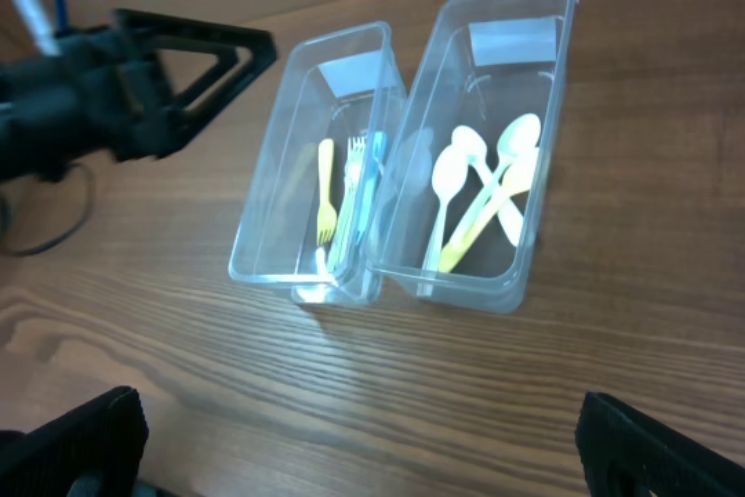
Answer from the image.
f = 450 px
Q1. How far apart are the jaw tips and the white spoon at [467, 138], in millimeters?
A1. 437 mm

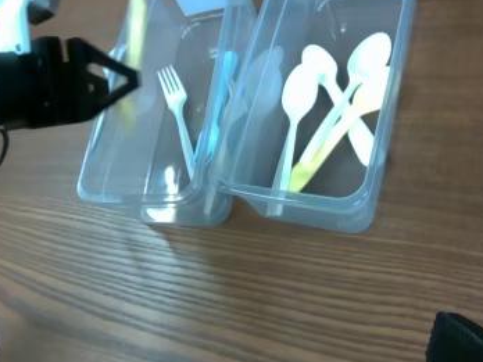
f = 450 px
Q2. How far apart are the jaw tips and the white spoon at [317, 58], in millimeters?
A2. 435 mm

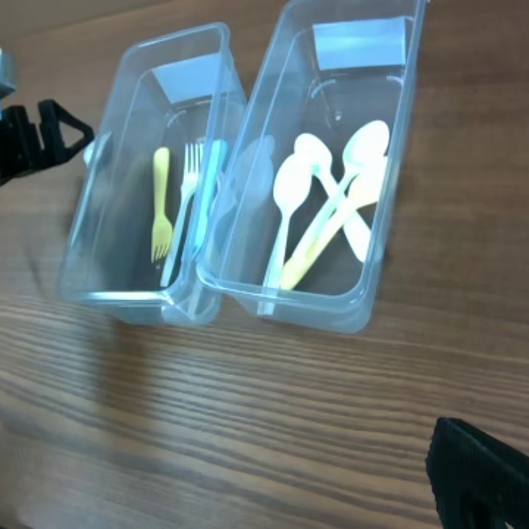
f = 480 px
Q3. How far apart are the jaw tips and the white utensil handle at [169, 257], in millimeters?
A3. 415 mm

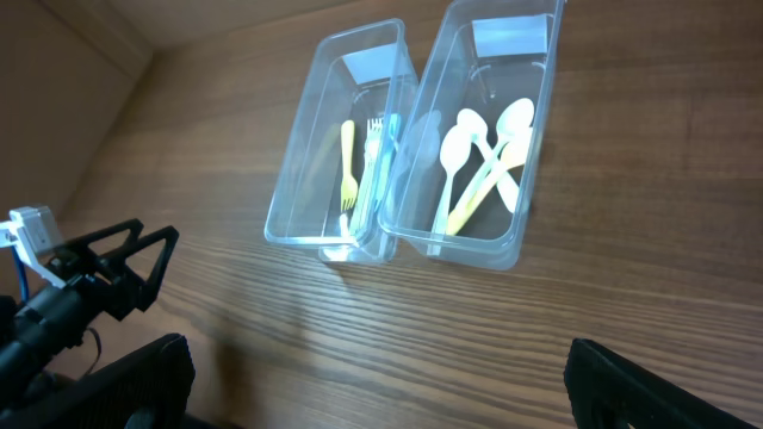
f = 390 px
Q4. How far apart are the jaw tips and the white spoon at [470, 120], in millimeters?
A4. 436 mm

